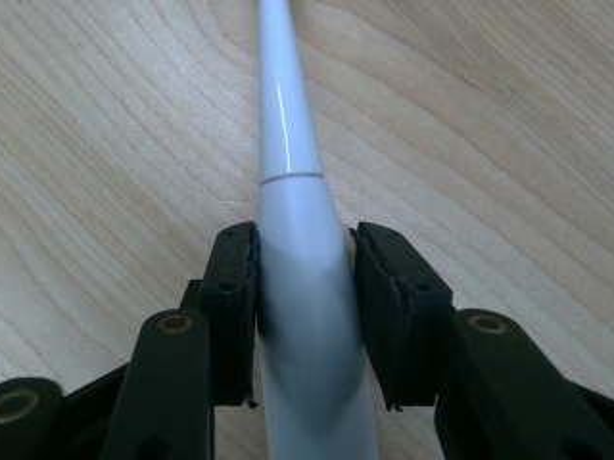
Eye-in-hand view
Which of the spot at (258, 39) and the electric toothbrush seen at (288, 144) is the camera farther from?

spot at (258, 39)

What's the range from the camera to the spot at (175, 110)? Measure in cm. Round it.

11

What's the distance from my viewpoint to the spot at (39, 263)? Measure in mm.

108

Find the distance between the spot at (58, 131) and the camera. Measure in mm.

112

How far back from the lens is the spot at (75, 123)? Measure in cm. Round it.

11

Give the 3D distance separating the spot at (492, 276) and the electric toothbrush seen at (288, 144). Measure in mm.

66

